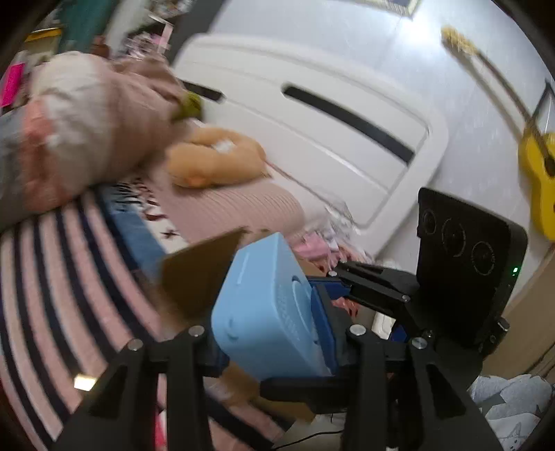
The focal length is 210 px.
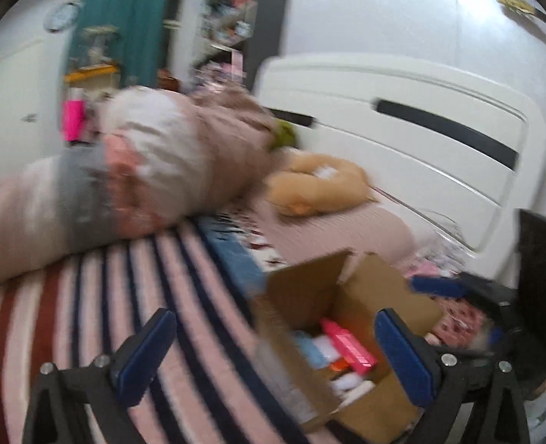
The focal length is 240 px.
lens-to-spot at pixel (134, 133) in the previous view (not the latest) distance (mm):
397
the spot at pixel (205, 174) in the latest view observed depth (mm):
556
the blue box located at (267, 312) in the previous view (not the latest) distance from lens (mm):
68
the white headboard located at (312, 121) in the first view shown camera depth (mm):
667
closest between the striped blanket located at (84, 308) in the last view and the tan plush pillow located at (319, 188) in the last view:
striped blanket
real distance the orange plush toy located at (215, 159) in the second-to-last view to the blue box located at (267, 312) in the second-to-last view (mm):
486
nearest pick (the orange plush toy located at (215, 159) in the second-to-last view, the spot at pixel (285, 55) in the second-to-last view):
orange plush toy located at (215, 159) in the second-to-last view
